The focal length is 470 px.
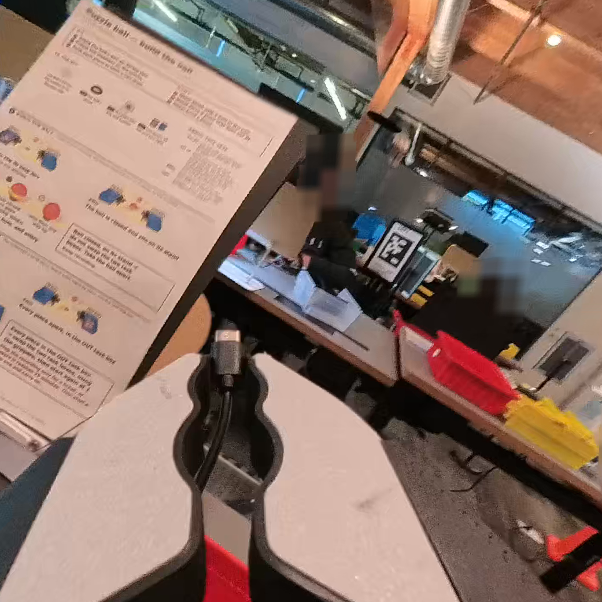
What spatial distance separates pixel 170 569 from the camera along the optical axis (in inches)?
2.38

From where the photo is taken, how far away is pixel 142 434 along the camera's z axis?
0.290 feet

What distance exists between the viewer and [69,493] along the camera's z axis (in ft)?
0.234

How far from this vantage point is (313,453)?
89mm

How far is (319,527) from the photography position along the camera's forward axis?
0.072 m

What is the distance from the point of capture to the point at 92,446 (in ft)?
0.274

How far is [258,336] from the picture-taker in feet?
6.070

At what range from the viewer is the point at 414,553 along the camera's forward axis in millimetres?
70

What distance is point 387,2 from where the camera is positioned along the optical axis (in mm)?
5314

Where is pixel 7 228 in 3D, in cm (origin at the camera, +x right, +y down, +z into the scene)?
(-30.9, -7.3, 46.9)
